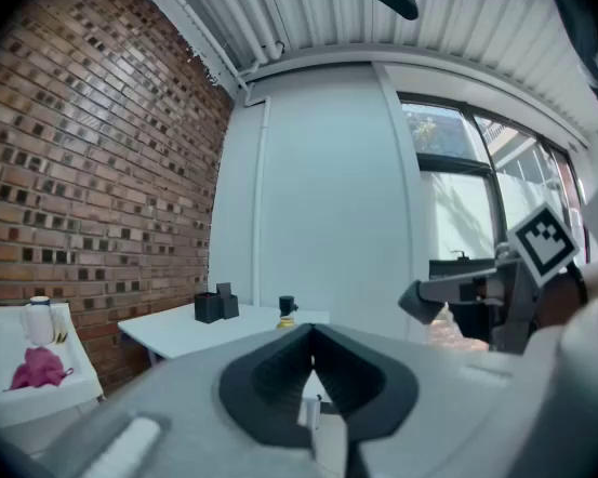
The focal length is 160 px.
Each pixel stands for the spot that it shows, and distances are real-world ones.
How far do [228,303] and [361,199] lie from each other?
2.711 feet

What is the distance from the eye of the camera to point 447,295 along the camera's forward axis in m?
0.141

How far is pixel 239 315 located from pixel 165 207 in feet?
2.210

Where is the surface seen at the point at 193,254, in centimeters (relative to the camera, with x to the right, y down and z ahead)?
(-64.8, 9.2, 89.9)

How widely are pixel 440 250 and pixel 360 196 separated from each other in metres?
0.687

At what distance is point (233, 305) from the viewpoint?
678mm

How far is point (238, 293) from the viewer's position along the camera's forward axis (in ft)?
3.042

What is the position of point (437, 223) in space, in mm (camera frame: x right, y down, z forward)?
(938, -114, 903)

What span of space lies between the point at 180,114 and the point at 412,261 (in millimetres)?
1501

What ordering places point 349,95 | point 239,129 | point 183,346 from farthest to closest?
point 239,129 > point 349,95 > point 183,346

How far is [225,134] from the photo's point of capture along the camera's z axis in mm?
1117

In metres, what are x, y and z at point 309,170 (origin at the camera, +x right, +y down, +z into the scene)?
(0.062, -0.403, 0.914)

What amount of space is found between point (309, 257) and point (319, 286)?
15.7 centimetres

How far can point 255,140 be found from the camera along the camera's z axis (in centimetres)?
104.4

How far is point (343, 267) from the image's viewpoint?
803 mm

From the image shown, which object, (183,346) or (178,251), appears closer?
(183,346)

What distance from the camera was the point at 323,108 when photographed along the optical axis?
3.107ft

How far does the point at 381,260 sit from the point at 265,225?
26.04 inches

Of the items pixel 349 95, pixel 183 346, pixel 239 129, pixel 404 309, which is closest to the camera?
pixel 404 309

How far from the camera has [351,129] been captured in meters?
0.878

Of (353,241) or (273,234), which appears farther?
(273,234)

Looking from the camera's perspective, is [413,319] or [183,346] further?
[413,319]

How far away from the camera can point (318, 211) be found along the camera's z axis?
34.33 inches
